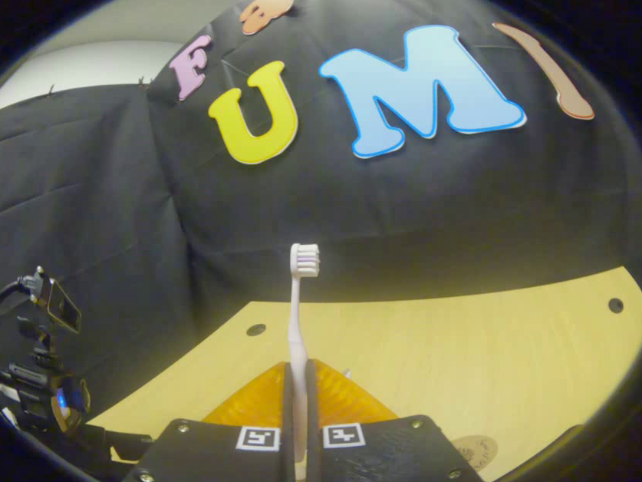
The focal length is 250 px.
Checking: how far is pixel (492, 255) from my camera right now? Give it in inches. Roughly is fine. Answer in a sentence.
Relative to the camera, pixel (492, 255) sits at a depth of 16 inches.

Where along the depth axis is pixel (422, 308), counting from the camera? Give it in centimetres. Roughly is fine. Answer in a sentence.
The range from the camera to pixel (422, 308) is 49 centimetres.

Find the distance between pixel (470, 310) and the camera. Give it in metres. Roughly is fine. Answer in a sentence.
From the lens, pixel (470, 310) is about 0.42 metres away.

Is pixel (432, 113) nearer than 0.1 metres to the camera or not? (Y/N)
N

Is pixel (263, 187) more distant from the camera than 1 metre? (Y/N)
N

